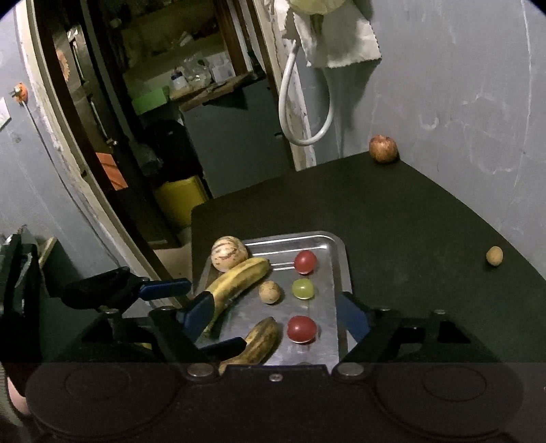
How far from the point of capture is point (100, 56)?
1.114m

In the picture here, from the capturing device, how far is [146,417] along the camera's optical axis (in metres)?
0.035

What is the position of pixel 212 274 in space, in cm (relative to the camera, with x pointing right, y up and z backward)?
(-9.6, -6.0, -37.0)

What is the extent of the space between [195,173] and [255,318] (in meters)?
1.548

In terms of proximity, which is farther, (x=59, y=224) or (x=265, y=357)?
(x=59, y=224)

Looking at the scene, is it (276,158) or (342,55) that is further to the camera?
(276,158)

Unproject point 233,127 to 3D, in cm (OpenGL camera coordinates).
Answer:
(-19.9, 48.0, -107.6)

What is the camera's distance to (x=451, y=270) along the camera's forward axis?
28.3cm

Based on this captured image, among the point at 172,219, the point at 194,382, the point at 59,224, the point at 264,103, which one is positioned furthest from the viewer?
the point at 172,219

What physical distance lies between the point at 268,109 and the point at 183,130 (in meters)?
0.738

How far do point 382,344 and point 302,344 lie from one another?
0.723 feet

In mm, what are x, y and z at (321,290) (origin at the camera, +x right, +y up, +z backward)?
(56, -72, -317)

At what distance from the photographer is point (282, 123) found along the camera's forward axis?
614mm

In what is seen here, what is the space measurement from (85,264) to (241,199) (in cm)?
75.9

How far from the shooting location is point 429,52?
0.289 meters

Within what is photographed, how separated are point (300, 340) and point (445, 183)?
39.5cm

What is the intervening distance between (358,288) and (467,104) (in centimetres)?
33.5

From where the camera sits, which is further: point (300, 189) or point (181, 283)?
point (300, 189)

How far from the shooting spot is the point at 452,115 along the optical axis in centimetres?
31.9

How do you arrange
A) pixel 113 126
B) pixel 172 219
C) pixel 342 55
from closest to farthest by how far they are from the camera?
pixel 342 55, pixel 113 126, pixel 172 219

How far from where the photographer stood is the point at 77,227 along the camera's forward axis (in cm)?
70.4

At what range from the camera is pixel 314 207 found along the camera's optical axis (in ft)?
1.486

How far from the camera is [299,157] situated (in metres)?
0.860
